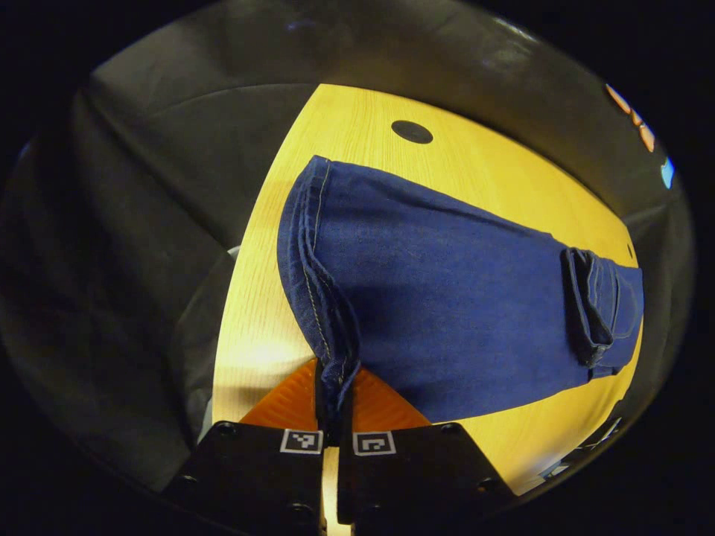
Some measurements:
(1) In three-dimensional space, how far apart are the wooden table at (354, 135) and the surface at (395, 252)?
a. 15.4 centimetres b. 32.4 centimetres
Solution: a. 15.4 centimetres
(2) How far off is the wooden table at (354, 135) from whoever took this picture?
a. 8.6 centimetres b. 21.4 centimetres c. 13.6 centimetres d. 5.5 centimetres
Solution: b. 21.4 centimetres
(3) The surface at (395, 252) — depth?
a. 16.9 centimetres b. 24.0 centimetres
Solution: a. 16.9 centimetres
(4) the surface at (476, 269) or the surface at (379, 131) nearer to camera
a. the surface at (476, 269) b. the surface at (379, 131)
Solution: a. the surface at (476, 269)
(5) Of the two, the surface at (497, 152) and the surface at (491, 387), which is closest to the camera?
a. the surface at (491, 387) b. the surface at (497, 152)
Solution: a. the surface at (491, 387)
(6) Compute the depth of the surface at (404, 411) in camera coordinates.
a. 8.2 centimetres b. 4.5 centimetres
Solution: a. 8.2 centimetres
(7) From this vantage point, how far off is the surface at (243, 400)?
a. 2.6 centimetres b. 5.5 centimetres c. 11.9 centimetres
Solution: c. 11.9 centimetres
